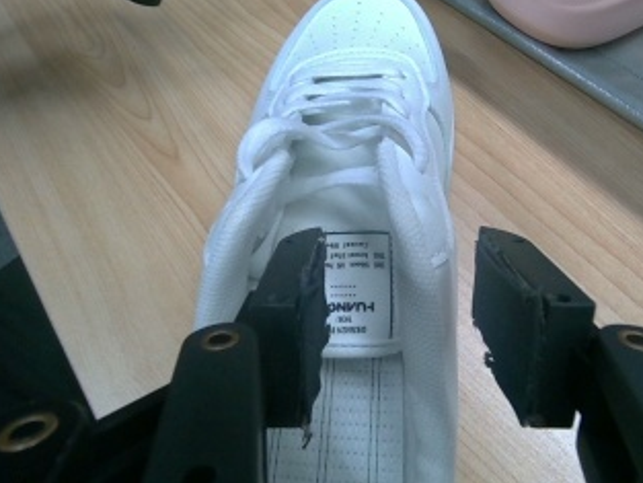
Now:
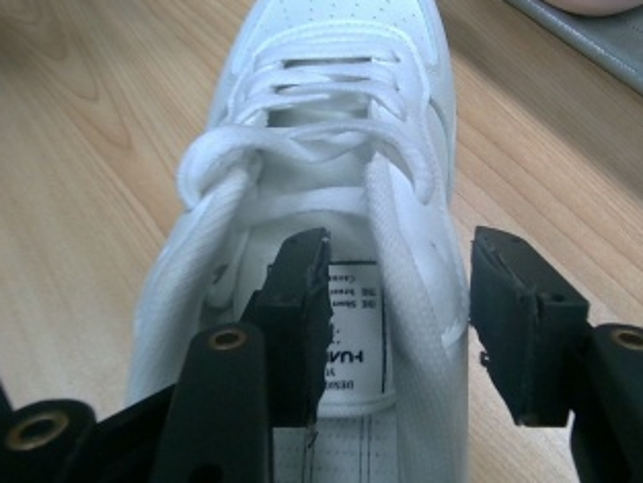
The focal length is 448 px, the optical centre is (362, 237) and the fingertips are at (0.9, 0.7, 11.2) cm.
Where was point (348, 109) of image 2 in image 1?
[364, 113]
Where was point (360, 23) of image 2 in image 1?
[374, 51]
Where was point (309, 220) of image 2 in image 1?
[331, 200]
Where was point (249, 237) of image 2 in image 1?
[283, 214]
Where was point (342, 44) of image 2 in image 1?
[359, 65]
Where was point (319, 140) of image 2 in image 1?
[341, 134]
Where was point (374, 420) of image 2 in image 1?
[384, 366]
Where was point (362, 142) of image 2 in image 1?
[375, 135]
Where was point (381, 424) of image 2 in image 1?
[388, 373]
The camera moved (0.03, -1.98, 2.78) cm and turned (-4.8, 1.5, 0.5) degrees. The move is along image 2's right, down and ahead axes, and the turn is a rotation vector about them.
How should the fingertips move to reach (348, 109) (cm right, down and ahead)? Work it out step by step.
Match in image 1: (364, 113)
Lens distortion: small
Without the rotation = (364, 113) rotated by (4.8, -1.5, -0.5) degrees = (351, 72)
Disparity in y = 72 - 109 = -37 px
Pixels from centre = 72 - 237 = -165 px
Depth = (focal length * move down - pixels from centre * move ahead) / disparity = (448 * (-1.98) - (-165) * 2.78) / (-37) = (-887.04 - (-458.7)) / (-37) = -428.34 / (-37) = 11.6 cm
Right of the camera = (x - centre x) * depth / focal length = (348 - 362) * 11.6 / 448 = -0.4 cm
Down from the camera = (y - centre y) * depth / focal length = (109 - 237) * 11.6 / 448 = -3.3 cm
From the fingertips = (right, down, depth) - fingertips = (-0.4, -3.3, 11.6) - (0.9, 0.7, 11.2) = (-1.3, -4.0, 0.4) cm
If I closed now, would that point be between the fingertips? no
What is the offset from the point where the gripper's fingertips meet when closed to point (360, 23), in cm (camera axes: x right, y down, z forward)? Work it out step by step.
Match in image 1: (374, 51)
Lens distortion: small, but the parallax is too slight for a reliable depth
Estimated depth ~ 15.7 cm
Right of the camera = (x - centre x) * depth / focal length = (360 - 362) * 15.7 / 448 = -0.1 cm
Down from the camera = (y - centre y) * depth / focal length = (23 - 237) * 15.7 / 448 = -7.5 cm
From the fingertips = (right, down, depth) - fingertips = (-0.1, -7.5, 15.7) - (0.9, 0.7, 11.2) = (-1.0, -8.2, 4.5) cm
If I closed now, would that point be between the fingertips? no
